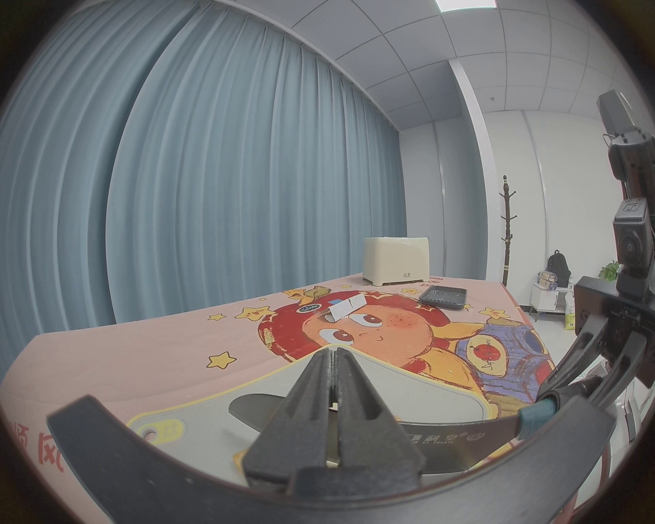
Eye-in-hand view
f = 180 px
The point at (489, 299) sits 35cm from the camera.
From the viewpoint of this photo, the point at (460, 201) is 206cm away.
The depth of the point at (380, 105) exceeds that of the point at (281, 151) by 91cm.
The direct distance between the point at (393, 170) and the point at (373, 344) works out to 268cm.
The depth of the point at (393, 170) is 231cm.
